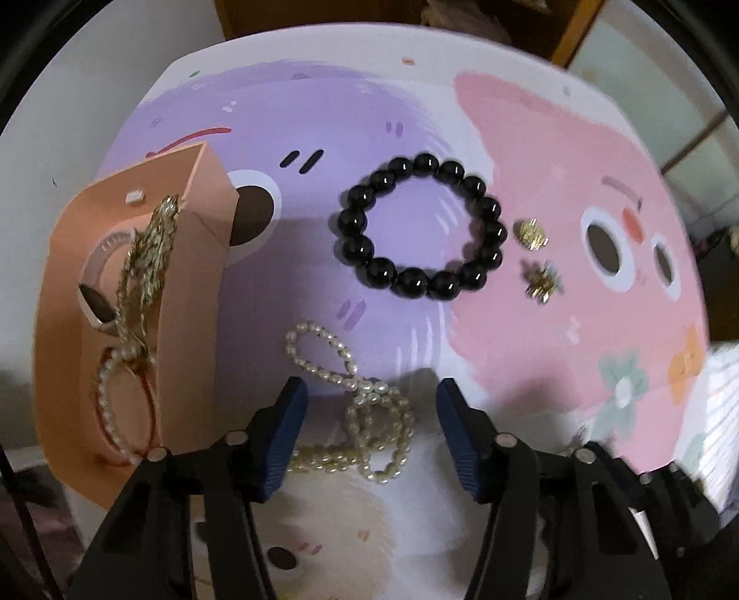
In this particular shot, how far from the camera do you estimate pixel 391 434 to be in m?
0.12

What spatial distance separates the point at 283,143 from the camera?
15.0 cm

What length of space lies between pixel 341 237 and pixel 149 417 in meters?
0.14

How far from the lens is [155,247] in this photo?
0.08m

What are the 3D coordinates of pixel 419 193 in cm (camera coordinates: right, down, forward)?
(2.8, -6.6, 14.5)

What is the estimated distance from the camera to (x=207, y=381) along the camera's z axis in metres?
0.12

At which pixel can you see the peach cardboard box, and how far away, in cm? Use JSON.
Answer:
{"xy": [184, 323], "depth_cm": 9.8}

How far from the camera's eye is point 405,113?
160mm

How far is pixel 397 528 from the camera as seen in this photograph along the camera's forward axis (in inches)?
4.33

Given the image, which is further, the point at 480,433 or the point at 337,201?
the point at 337,201

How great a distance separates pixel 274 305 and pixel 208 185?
6.7 cm

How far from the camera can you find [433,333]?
13.0 centimetres

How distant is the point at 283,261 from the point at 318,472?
10.2 cm

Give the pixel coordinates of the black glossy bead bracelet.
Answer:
(418,231)

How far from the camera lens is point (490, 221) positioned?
5.28 inches

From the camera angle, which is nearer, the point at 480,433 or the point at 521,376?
the point at 480,433

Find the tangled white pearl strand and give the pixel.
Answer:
(369, 416)

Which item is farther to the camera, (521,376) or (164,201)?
(521,376)

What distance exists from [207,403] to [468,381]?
0.12 meters

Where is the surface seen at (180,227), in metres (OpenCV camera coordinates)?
(-0.074, -0.034, 0.091)

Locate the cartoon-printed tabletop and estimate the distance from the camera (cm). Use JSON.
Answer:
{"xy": [531, 139], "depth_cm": 16.5}
